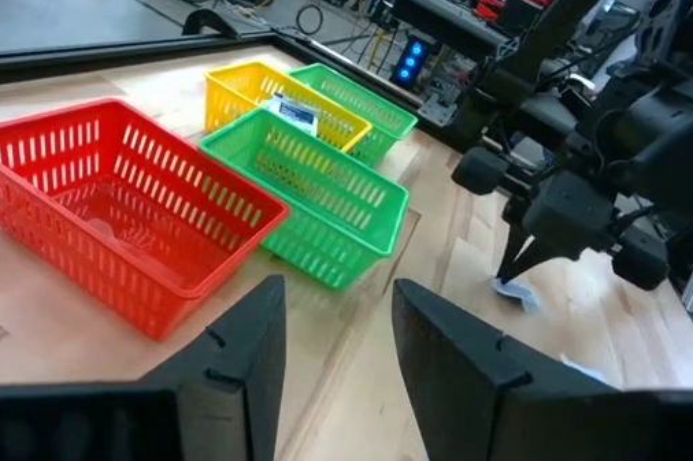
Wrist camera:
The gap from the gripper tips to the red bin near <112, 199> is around 275mm.
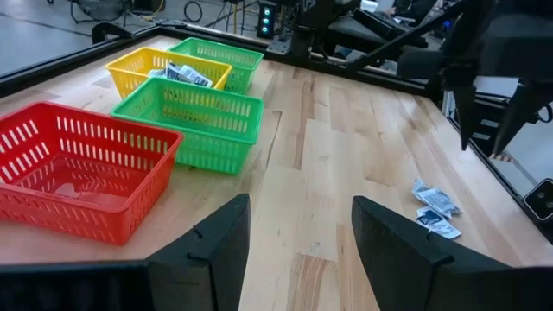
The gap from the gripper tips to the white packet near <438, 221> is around 309mm.
